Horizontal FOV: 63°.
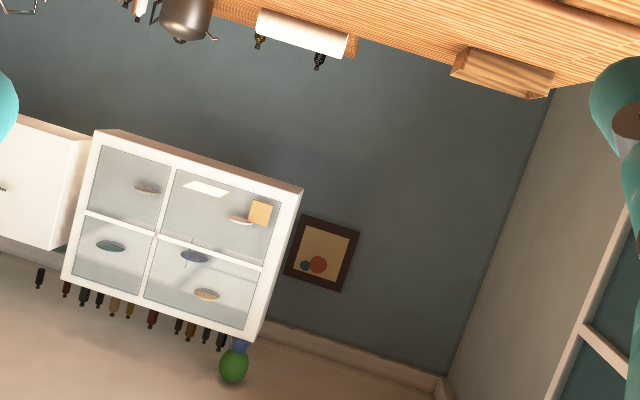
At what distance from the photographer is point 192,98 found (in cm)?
371.4

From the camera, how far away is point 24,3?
371.0 cm

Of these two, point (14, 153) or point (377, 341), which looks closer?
point (14, 153)

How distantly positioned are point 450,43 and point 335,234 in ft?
7.097

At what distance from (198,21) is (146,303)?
1693mm

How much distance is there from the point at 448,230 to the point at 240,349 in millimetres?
1664

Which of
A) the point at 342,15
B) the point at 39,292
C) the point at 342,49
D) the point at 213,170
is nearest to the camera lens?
the point at 342,15

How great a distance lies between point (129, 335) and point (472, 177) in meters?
2.545

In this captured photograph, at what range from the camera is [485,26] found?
1281 millimetres

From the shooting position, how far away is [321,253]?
12.346 feet

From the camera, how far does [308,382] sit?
11.384 feet

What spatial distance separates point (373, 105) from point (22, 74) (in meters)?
2.568

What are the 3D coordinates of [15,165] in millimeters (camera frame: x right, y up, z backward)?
(-1806, 205, -3071)

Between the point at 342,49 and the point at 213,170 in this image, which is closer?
the point at 342,49

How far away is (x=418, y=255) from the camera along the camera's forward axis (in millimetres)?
3749

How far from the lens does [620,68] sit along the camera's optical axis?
10.9 centimetres

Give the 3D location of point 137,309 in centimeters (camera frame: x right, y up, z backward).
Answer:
(-131.6, -78.9, -373.3)

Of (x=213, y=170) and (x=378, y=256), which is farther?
(x=378, y=256)

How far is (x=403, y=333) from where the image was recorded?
3.843 m

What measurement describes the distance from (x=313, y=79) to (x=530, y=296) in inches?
78.19

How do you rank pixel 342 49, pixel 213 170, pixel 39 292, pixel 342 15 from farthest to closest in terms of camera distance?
pixel 39 292 → pixel 213 170 → pixel 342 49 → pixel 342 15

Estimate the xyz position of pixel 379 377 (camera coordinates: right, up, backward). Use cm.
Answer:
(44.3, -132.0, -385.1)

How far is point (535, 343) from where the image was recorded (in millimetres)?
2634
